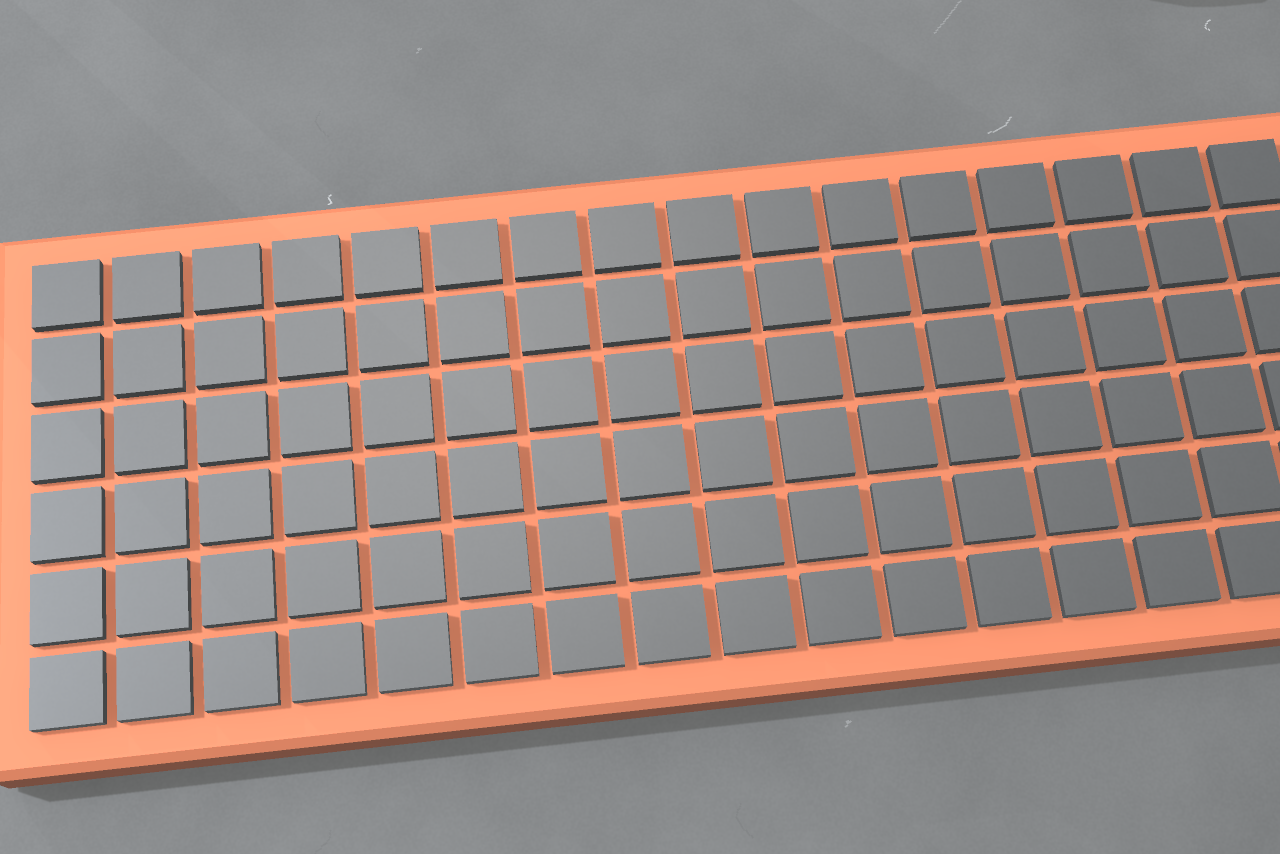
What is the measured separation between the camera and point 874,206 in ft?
1.348

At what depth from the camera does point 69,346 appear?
1.312ft

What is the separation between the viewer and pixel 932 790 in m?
0.382

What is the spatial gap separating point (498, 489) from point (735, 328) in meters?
0.067

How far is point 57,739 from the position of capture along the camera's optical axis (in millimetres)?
373

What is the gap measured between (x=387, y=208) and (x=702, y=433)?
3.78 inches

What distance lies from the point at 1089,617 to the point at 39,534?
0.236 m

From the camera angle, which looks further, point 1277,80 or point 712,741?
point 1277,80

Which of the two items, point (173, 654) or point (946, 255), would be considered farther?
point (946, 255)

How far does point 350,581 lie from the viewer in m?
0.381

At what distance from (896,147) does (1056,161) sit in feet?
0.137

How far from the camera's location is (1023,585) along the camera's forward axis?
14.96 inches

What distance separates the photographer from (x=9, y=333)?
404mm

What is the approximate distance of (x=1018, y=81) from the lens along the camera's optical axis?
44.1 centimetres

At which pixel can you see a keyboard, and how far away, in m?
[637,447], 0.391 m

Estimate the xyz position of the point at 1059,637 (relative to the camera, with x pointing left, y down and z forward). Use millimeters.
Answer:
(-93, 47, 379)

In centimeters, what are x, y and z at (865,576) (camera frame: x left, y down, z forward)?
(-5.0, 3.3, 38.1)

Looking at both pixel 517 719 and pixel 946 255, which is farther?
pixel 946 255
